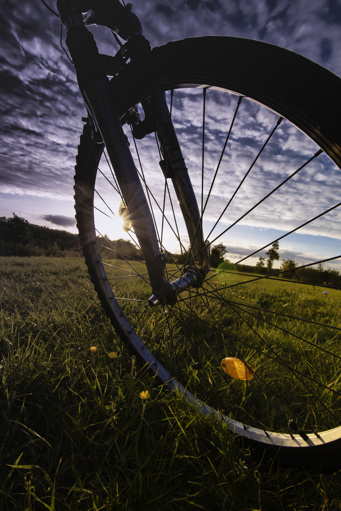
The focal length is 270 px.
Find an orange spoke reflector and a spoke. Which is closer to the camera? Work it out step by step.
Orange spoke reflector: pixel (237, 368), depth ≈ 41.3 cm
Spoke: pixel (203, 146), depth ≈ 36.4 cm
Comparison: 36.4 < 41.3
Closer to the camera: spoke
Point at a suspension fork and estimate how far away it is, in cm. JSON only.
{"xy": [120, 157], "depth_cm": 37.2}
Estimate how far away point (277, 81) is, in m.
0.27
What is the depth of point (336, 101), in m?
0.25
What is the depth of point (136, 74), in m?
0.37
